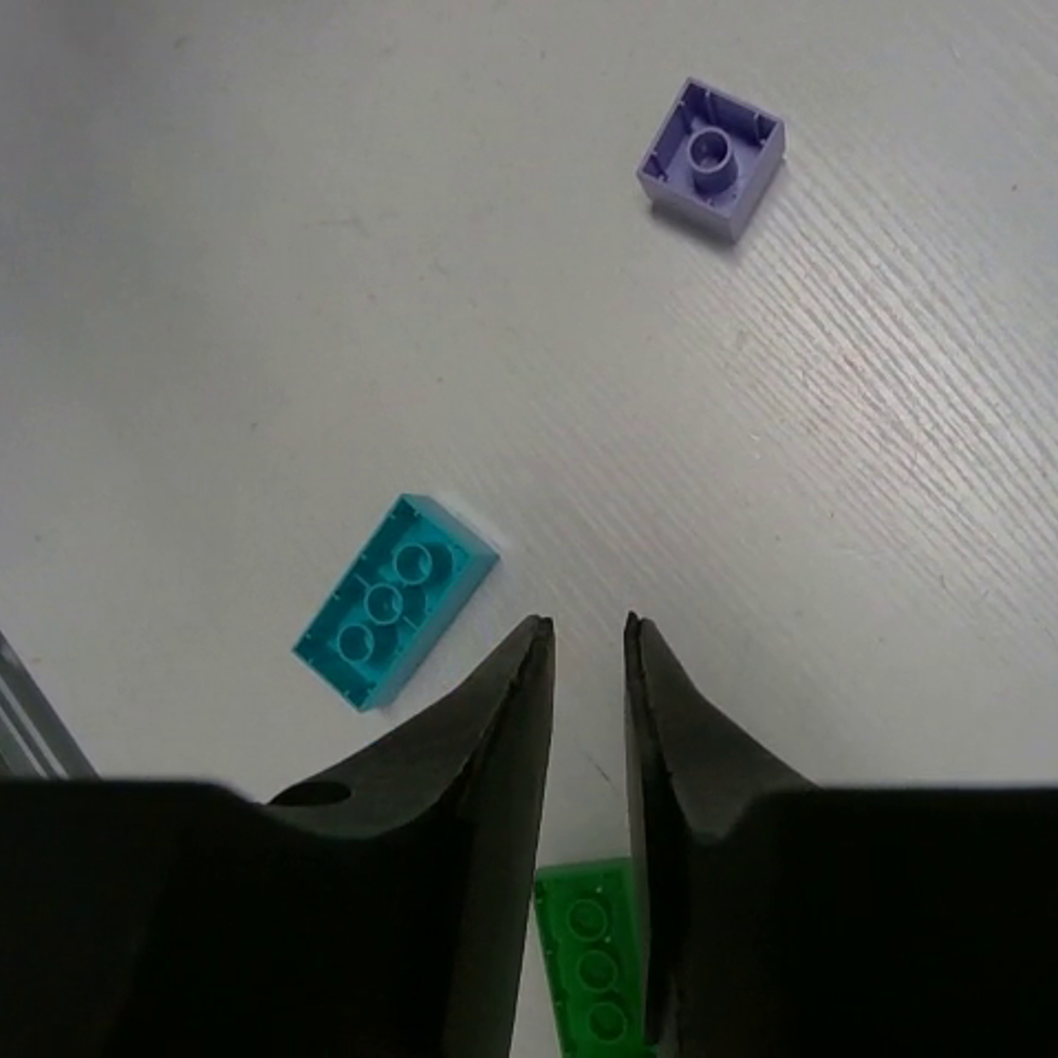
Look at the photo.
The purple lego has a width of 35 millimetres.
